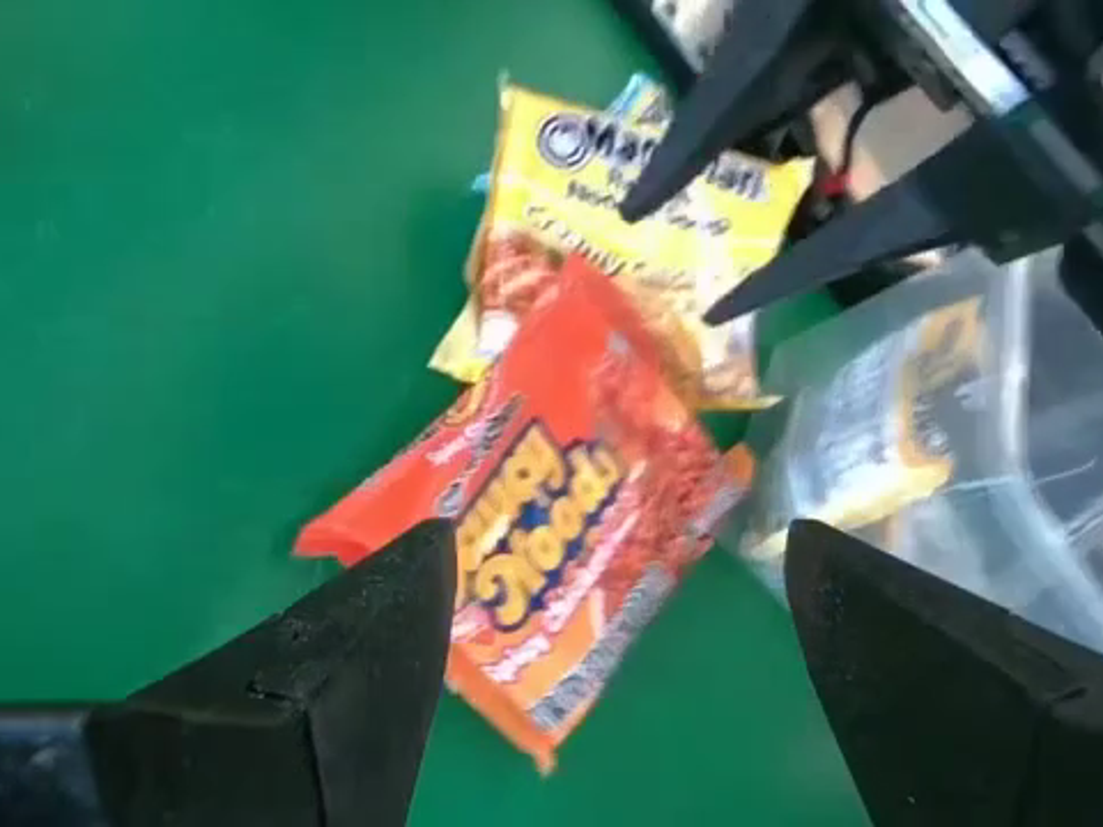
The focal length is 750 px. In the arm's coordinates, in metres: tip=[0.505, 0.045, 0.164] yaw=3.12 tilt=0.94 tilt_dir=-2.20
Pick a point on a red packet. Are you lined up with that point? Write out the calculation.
Red packet: pixel (561, 529)
Spot straight below the gripper: (268, 635)
Error right in the image: about 0.082 m
Error up in the image: about 0.038 m
Image right, in the arm's axes = (cos(yaw), sin(yaw)) = (cos(3.12), sin(3.12)) = (-1.000, 0.022)
Image up, in the arm's axes = (-sin(yaw), cos(yaw)) = (-0.022, -1.000)
Move = error right * image right + error up * image up = 0.082 * (-1.000, 0.022) + 0.038 * (-0.022, -1.000) = (-0.083, -0.036) m
Goal = tip + move = (0.505, 0.045) + (-0.083, -0.036) = (0.422, 0.009) m
Distance to move = sqrt((-0.083)^2 + (-0.036)^2) = 0.090 m
Lined up (within 0.02 m)? 0.090 >= 0.02, so no
